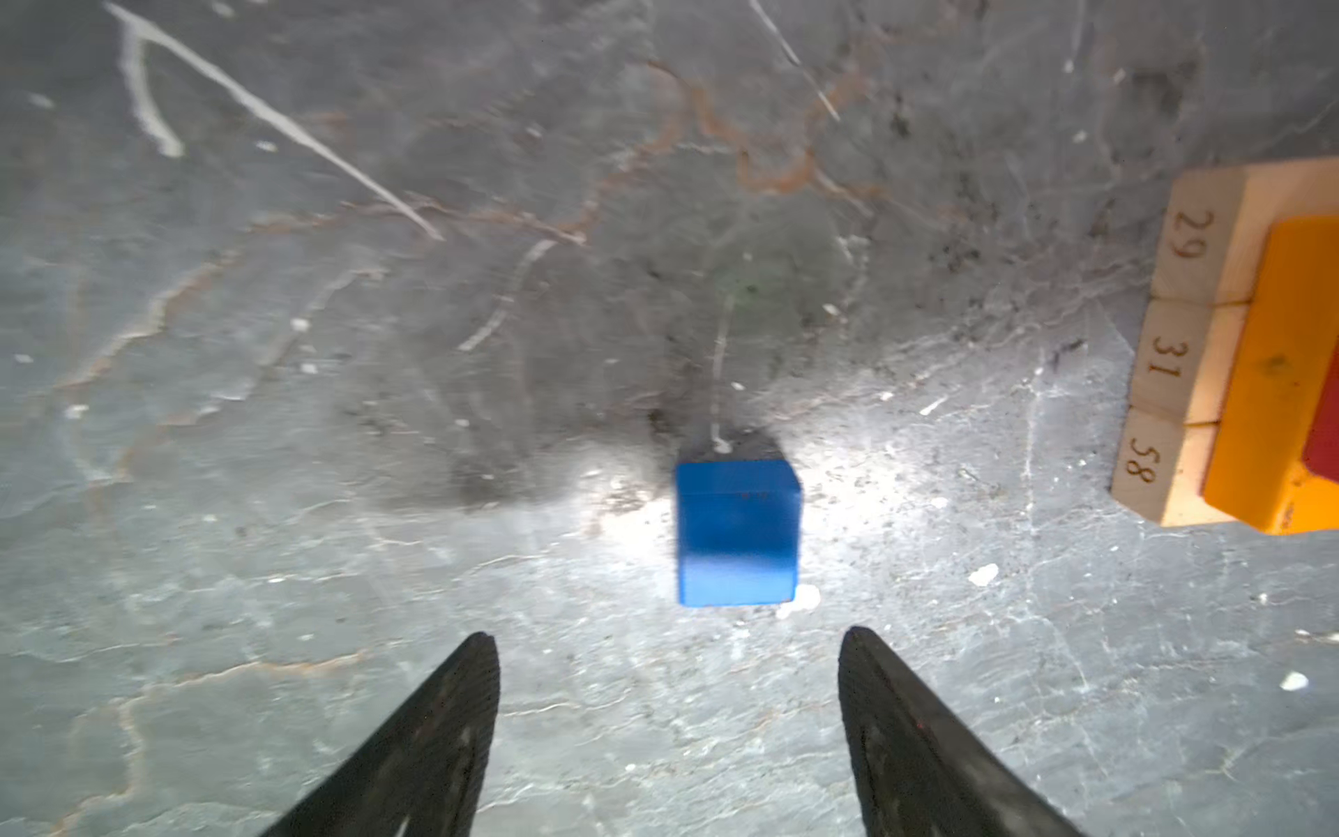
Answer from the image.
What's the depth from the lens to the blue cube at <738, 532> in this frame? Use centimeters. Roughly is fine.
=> 11
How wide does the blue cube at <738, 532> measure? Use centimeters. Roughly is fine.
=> 3
